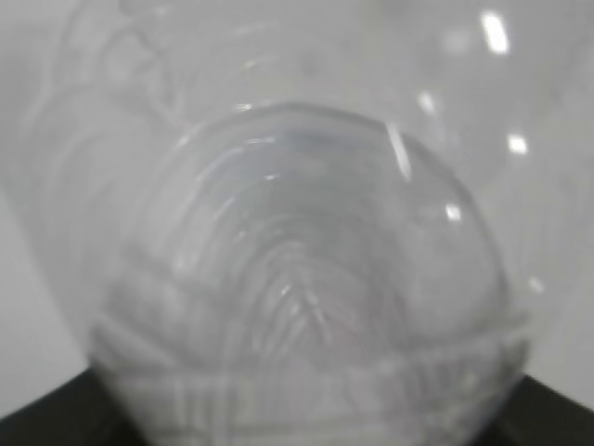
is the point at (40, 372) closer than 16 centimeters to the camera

No.

